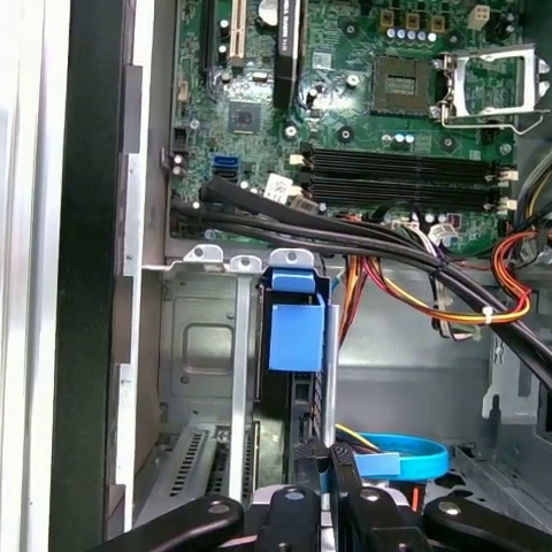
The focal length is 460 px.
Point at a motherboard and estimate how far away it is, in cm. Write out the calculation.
Pixel: (308, 102)
Opposite edges: (173, 110), (504, 127)
Apparent size = √((504 − 173)² + (127 − 110)²) = 331 px
Actual size ≈ 23.3 cm
Distance from the camera = focal length × actual size / apparent size = 460 × 23.3 / 331 = 32.4 cm
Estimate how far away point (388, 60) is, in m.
0.323
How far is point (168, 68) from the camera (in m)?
0.302
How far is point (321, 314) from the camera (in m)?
0.181
